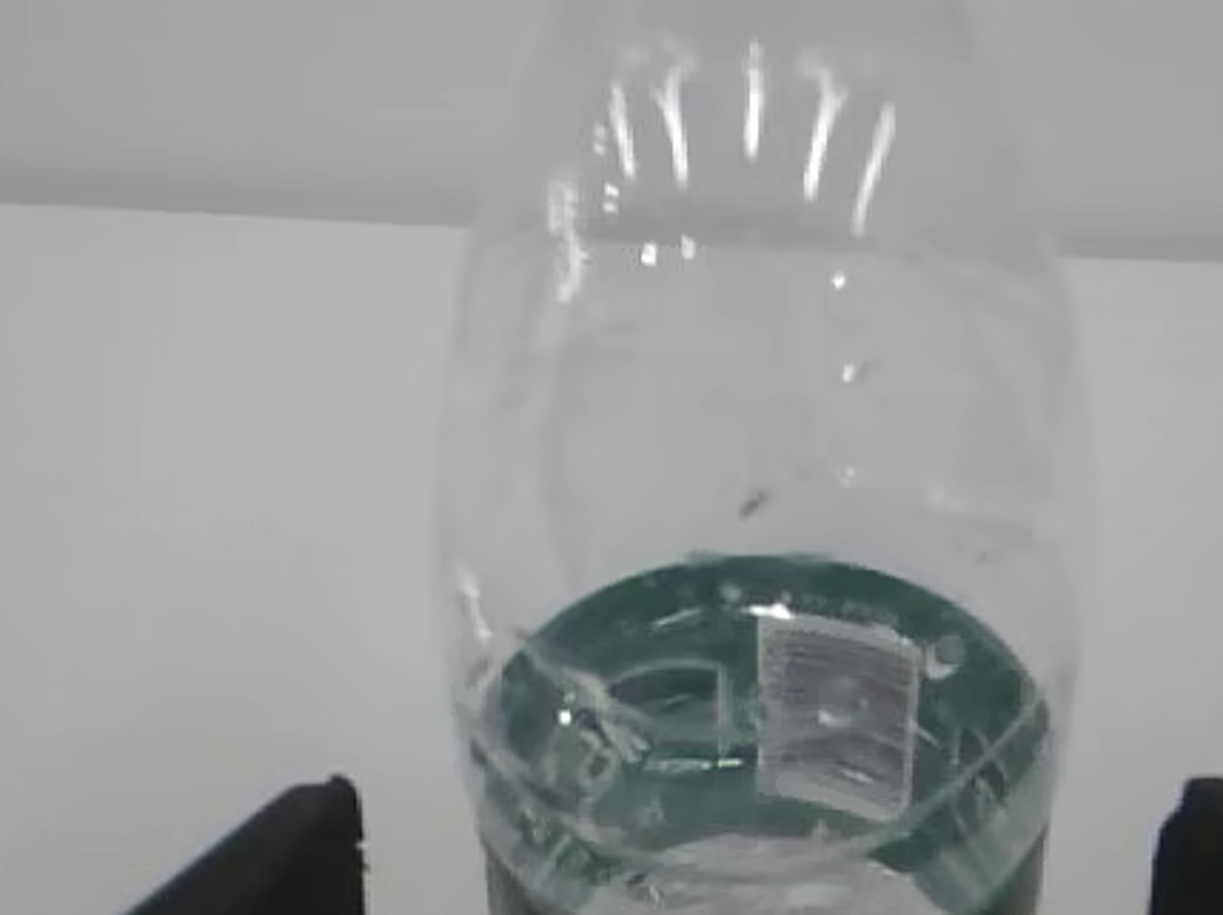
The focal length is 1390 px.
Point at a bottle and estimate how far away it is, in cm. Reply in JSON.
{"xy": [768, 463], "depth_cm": 32.6}
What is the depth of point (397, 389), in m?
0.351
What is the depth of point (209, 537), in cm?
30.0
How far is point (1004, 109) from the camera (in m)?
0.414
